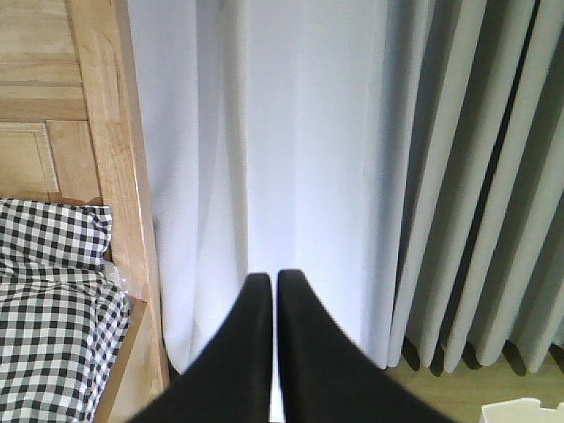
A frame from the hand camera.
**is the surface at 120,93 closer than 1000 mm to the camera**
Yes.

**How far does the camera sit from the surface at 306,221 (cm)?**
93.3 cm.

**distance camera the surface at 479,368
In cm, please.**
134.3 cm.

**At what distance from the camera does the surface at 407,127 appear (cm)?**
93.4 cm.

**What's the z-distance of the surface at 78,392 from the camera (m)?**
0.610 m.

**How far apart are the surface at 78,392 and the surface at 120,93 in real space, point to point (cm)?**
39.9 cm.

